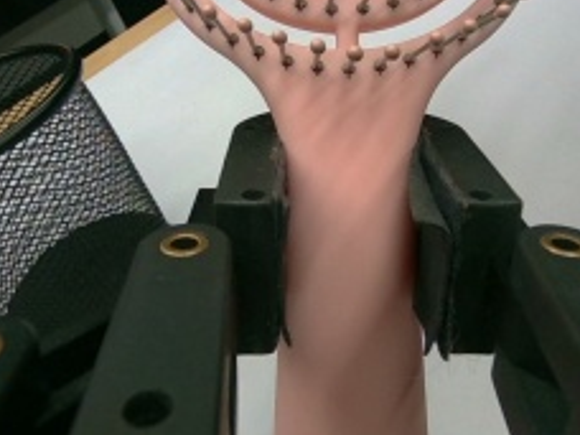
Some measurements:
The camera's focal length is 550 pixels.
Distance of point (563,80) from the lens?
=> It's about 26.7cm away.
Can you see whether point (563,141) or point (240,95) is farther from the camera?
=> Point (240,95).
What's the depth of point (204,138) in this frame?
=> 32.4cm or so.
